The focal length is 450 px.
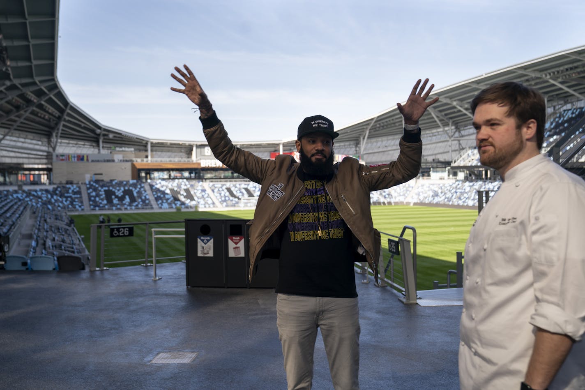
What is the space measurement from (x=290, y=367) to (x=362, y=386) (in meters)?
1.57

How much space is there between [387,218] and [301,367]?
3560cm

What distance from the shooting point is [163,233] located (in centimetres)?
2708

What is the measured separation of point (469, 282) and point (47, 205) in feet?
149

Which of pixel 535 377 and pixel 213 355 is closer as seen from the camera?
pixel 535 377

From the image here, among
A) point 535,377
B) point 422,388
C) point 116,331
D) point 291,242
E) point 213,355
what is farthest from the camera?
point 116,331

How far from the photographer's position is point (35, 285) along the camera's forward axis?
8.91 meters

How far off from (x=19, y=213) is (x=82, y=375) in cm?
2200

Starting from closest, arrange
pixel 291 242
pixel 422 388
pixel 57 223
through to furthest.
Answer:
pixel 291 242, pixel 422 388, pixel 57 223

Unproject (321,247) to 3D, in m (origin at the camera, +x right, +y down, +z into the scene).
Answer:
(0.19, 0.35, 2.96)

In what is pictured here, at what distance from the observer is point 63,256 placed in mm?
10359

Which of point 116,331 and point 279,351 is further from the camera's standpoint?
point 116,331

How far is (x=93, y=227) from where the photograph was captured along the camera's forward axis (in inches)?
400

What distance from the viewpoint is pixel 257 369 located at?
15.2ft

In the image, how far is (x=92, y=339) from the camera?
573 centimetres

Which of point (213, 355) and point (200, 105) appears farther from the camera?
point (213, 355)

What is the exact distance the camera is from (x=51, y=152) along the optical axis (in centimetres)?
6769

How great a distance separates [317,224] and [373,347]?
2868mm

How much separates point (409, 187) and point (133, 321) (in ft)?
212

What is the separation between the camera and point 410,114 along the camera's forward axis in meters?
2.92

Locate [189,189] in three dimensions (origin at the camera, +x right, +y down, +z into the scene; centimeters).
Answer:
(-1464, -82, 6381)

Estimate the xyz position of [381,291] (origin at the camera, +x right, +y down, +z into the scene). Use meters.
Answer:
(1.60, 1.74, 8.10)

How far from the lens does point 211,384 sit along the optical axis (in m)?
4.31
